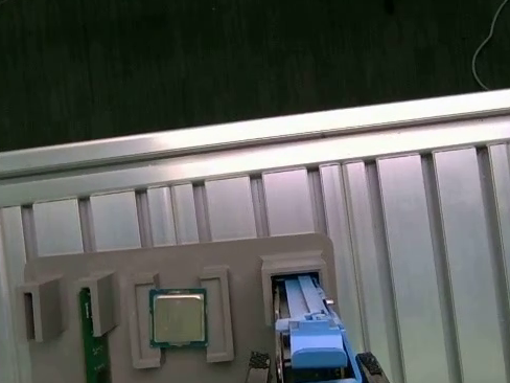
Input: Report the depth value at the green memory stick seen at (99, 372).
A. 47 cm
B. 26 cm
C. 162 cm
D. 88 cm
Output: B
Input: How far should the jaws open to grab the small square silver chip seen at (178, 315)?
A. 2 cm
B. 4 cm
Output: B
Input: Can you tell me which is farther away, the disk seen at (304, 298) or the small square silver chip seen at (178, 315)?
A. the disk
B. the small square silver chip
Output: B
